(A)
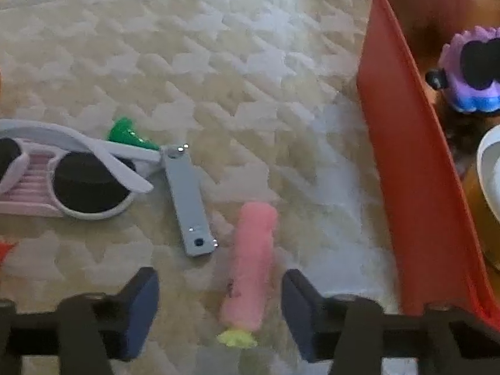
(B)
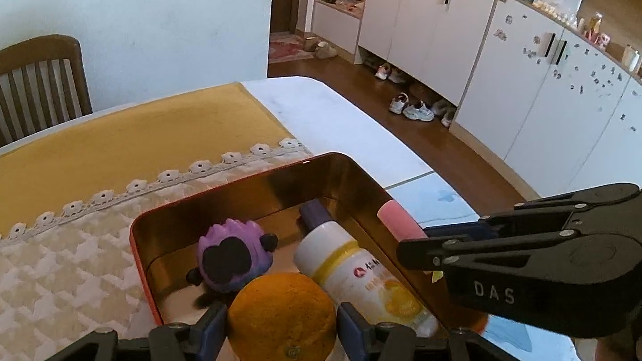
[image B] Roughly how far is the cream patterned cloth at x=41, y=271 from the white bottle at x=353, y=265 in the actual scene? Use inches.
Approx. 10.4 inches.
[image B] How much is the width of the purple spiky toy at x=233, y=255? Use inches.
Approx. 2.0 inches.
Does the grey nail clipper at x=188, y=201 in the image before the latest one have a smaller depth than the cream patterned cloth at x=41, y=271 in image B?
Yes.
